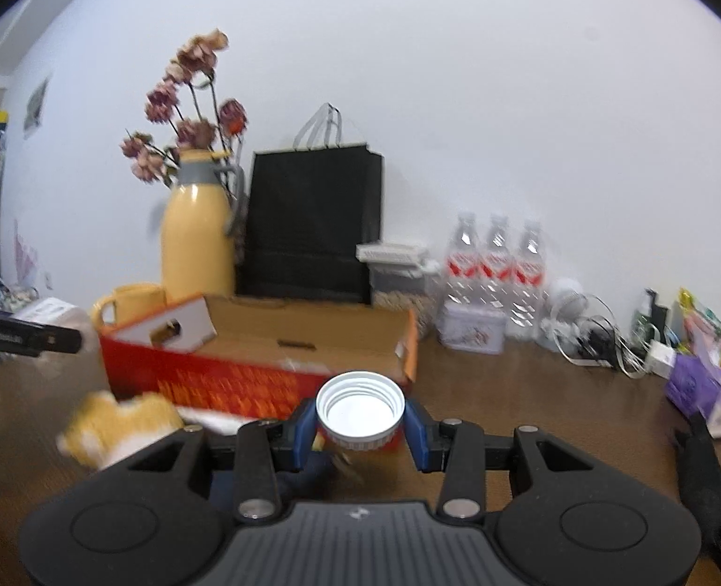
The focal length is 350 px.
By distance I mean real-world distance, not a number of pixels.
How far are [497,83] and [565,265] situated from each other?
381 millimetres

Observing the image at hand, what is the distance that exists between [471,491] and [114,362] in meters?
0.369

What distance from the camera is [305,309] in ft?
1.593

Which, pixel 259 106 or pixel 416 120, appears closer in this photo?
pixel 416 120

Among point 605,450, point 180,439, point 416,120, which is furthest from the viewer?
point 416,120

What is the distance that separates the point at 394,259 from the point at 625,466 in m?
0.415

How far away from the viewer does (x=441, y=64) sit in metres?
0.587

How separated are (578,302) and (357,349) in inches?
15.50

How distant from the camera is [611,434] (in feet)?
0.914

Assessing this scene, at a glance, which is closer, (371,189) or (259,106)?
(371,189)

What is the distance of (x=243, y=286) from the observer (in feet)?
2.202

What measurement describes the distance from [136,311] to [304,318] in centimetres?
28.4

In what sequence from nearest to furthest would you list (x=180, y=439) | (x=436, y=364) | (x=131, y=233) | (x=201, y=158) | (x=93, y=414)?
1. (x=180, y=439)
2. (x=93, y=414)
3. (x=436, y=364)
4. (x=201, y=158)
5. (x=131, y=233)

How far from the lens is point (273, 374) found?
0.264 m

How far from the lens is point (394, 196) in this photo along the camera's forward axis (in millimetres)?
666

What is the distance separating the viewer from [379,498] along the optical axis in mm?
212

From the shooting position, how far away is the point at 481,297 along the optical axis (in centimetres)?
59.6

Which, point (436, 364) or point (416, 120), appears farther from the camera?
point (416, 120)

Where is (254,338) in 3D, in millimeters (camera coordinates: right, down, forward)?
(-160, 67, 507)

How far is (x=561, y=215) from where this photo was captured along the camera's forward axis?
57.3 cm

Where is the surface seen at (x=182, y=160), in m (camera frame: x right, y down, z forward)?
(-0.311, -0.241, 0.528)

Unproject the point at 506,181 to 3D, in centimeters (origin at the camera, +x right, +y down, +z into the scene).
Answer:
(27.4, -21.6, 59.6)

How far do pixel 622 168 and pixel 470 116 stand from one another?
0.323 metres
